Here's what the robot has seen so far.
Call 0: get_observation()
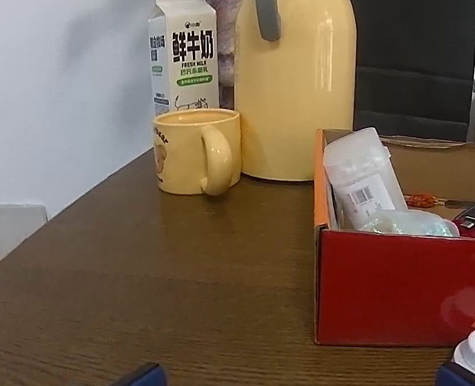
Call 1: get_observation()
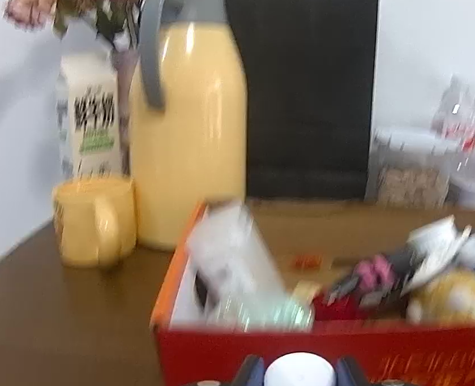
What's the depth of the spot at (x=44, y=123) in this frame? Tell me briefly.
The camera depth at the spot at (x=44, y=123) is 73.7 centimetres.
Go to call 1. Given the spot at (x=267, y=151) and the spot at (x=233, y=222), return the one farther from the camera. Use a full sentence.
Of the spot at (x=267, y=151) and the spot at (x=233, y=222), the one with the larger depth is the spot at (x=267, y=151).
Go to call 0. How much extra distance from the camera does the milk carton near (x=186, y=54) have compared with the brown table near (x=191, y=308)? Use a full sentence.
The milk carton near (x=186, y=54) is more remote from the camera than the brown table near (x=191, y=308) by 27.3 centimetres.
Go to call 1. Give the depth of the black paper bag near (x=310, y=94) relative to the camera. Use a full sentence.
The z-distance from the camera to the black paper bag near (x=310, y=94) is 56.9 centimetres.
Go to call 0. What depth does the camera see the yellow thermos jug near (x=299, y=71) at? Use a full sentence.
The yellow thermos jug near (x=299, y=71) has a depth from the camera of 43.0 centimetres.
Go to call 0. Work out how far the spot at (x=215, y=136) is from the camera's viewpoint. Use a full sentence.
Along the camera's viewing axis, the spot at (x=215, y=136) is 40.5 centimetres out.
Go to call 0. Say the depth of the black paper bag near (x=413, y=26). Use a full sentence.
Looking through the camera, the black paper bag near (x=413, y=26) is about 51.0 centimetres away.
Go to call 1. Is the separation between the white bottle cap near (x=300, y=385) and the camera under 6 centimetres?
No.
